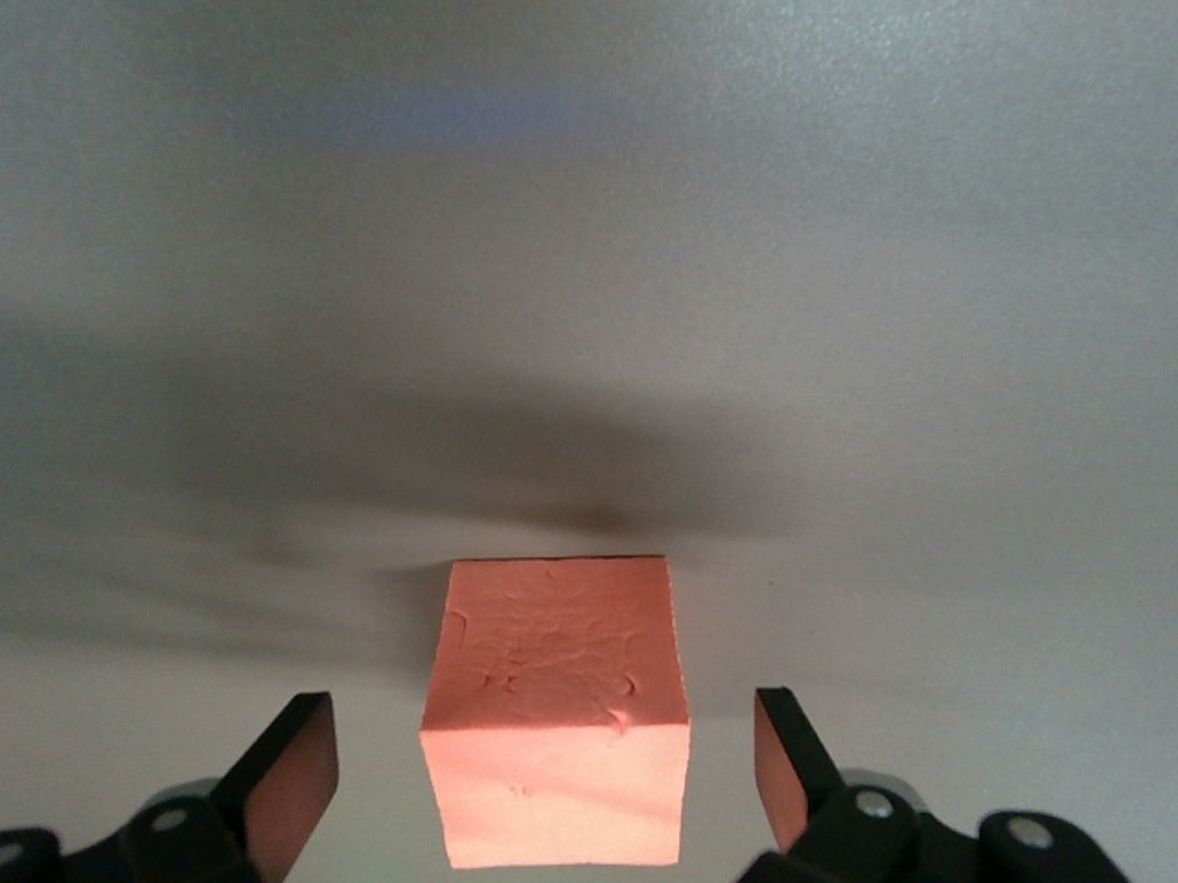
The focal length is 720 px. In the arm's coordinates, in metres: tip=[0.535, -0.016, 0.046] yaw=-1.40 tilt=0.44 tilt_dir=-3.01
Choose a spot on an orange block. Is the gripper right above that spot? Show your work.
Orange block: at (562, 738)
Spot straight below the gripper: (548, 681)
Error right in the picture ≈ 0.004 m
Error up in the picture ≈ -0.007 m
Picture right, in the arm's axes = (cos(yaw), sin(yaw)) = (cos(-1.40), sin(-1.40)) = (0.170, -0.985)
Picture up, in the arm's axes = (-sin(yaw), cos(yaw)) = (0.985, 0.170)
Move = error right · picture right + error up · picture up = 0.004 · (0.170, -0.985) + (-0.007) · (0.985, 0.170) = (-0.006, -0.005) m
Goal = tip + move = (0.535, -0.016) + (-0.006, -0.005) = (0.529, -0.021) m
Distance to move = √((-0.006)² + (-0.005)²) = 0.008 m
Lined up (within 0.02 m)? 0.008 < 0.02, so yes
